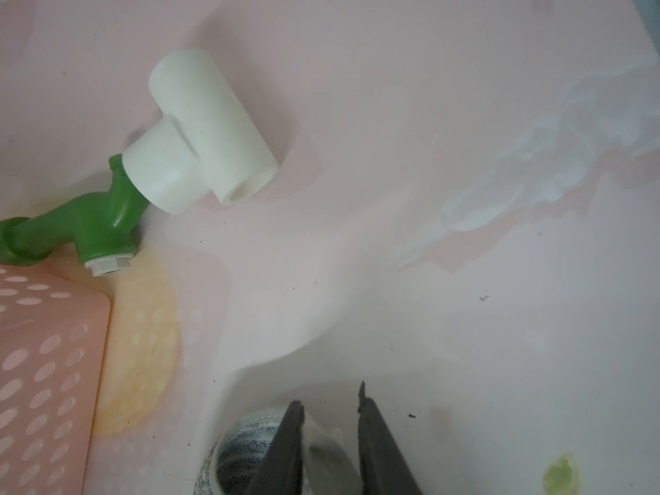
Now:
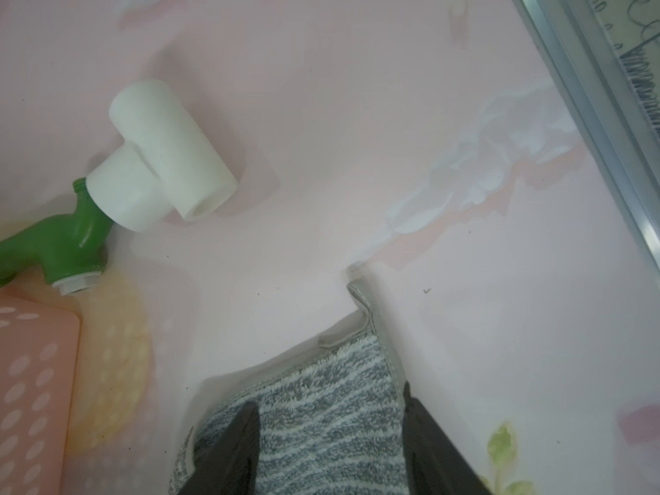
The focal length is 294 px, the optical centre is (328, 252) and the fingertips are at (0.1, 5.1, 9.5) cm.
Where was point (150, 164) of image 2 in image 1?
[189, 140]
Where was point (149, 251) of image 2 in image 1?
[182, 235]
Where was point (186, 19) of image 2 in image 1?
out of view
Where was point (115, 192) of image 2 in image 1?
[151, 170]
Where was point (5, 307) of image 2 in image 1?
[39, 284]
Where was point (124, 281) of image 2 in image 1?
[156, 264]
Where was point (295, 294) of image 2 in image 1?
[333, 290]
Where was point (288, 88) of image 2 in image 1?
[339, 62]
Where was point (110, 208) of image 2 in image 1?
[146, 187]
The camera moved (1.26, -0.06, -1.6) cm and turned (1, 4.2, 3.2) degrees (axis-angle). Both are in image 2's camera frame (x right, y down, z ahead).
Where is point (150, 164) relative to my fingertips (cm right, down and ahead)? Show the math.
Match in image 1: (189, 140)
Lens distortion: small, but non-square pixels can throw off triangulation
Estimated depth ~ 14.4 cm
Right of the camera ~ -8.7 cm
Down from the camera ~ -4.1 cm
From the fingertips = (right, down, depth) - fingertips = (-8.7, -4.1, 14.4) - (0.1, 5.1, 9.5) = (-8.8, -9.2, 4.9) cm
Between the fingers? no
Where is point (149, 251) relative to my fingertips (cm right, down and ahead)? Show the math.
Match in image 1: (182, 235)
Lens distortion: small
Corrected for the turn = (182, 235) rotated by (-1, -4.2, -3.2) degrees = (154, 249)
Disparity in x = 154 - 149 = 5 px, too small to triangulate
Estimated depth ~ 18.8 cm
Right of the camera = (x - centre x) * depth / focal length = (149 - 328) * 18.8 / 294 = -11.4 cm
Down from the camera = (y - centre y) * depth / focal length = (251 - 252) * 18.8 / 294 = -0.1 cm
From the fingertips = (right, down, depth) - fingertips = (-11.4, -0.1, 18.8) - (0.1, 5.1, 9.5) = (-11.5, -5.2, 9.3) cm
Between the fingers? no
